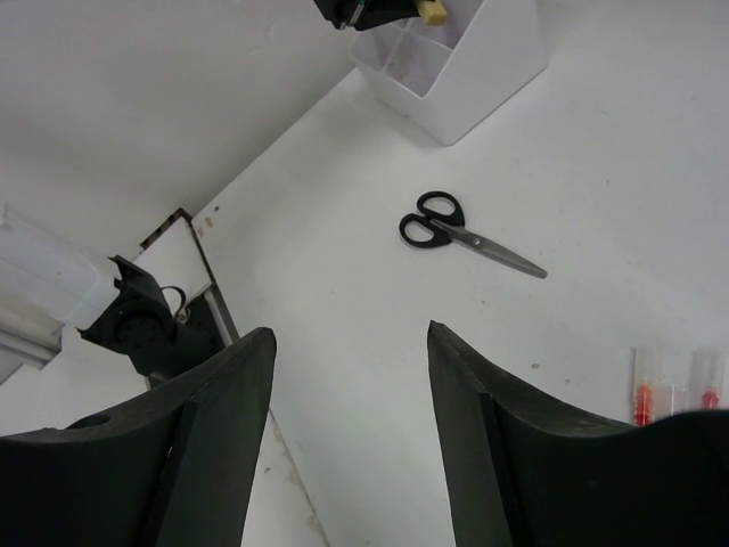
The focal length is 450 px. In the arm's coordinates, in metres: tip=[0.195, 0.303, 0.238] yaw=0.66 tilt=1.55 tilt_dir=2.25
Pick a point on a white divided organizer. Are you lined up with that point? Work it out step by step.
White divided organizer: at (447, 74)
Spot straight below the gripper: (514, 482)
Offset right in the image ≈ 0.031 m (measured parallel to the ground, though from here the point appears left of the landing spot)
Offset up in the image ≈ 0.345 m
Image right, in the arm's axes = (cos(yaw), sin(yaw)) = (cos(0.66), sin(0.66)) = (0.790, 0.613)
Image up, in the arm's axes = (-sin(yaw), cos(yaw)) = (-0.613, 0.790)
Move = offset right * image right + offset up * image up = 0.031 * (0.790, 0.613) + 0.345 * (-0.613, 0.790) = (-0.187, 0.292) m
Goal = tip + move = (0.195, 0.303) + (-0.187, 0.292) = (0.008, 0.595) m
Length of the move = sqrt((-0.187)^2 + 0.292^2) = 0.347 m
Lined up (within 0.02 m)? 0.347 >= 0.02, so no
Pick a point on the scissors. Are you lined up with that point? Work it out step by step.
Scissors: at (447, 227)
Spot straight below the gripper: (514, 482)
Offset right in the image ≈ -0.014 m
Offset up in the image ≈ 0.230 m
Image right, in the arm's axes = (cos(yaw), sin(yaw)) = (cos(0.66), sin(0.66)) = (0.790, 0.613)
Image up, in the arm's axes = (-sin(yaw), cos(yaw)) = (-0.613, 0.790)
Move = offset right * image right + offset up * image up = -0.014 * (0.790, 0.613) + 0.230 * (-0.613, 0.790) = (-0.152, 0.173) m
Goal = tip + move = (0.195, 0.303) + (-0.152, 0.173) = (0.043, 0.476) m
Length of the move = sqrt((-0.152)^2 + 0.173^2) = 0.230 m
Lined up (within 0.02 m)? 0.230 >= 0.02, so no
